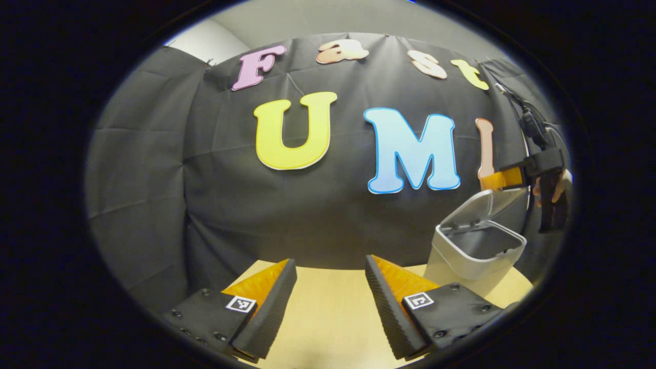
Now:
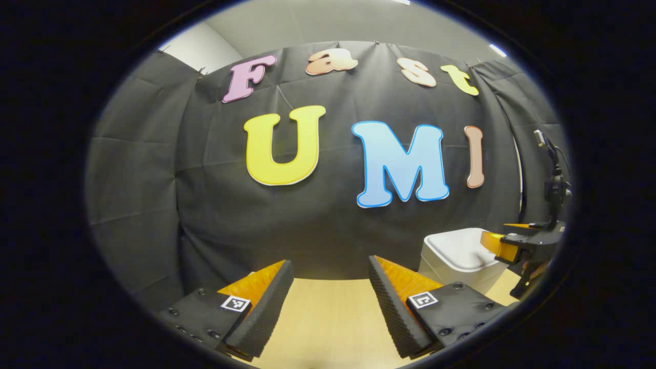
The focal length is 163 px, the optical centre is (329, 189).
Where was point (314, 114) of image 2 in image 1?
[325, 99]
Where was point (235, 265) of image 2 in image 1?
[242, 254]
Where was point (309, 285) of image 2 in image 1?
[317, 276]
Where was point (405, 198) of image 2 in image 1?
[416, 185]
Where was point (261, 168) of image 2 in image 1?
[271, 152]
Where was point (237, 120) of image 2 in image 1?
[247, 106]
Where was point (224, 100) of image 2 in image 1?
[234, 88]
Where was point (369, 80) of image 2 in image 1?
[380, 69]
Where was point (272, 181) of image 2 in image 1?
[282, 165]
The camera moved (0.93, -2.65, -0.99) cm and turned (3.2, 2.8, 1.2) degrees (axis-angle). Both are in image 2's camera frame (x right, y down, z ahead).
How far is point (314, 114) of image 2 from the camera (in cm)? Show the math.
Match in image 1: (325, 99)
Lens distortion: too large to triangulate
Depth ≈ 57.7 cm
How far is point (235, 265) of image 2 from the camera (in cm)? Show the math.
Match in image 1: (242, 254)
Lens distortion: too large to triangulate
Depth ≈ 63.8 cm
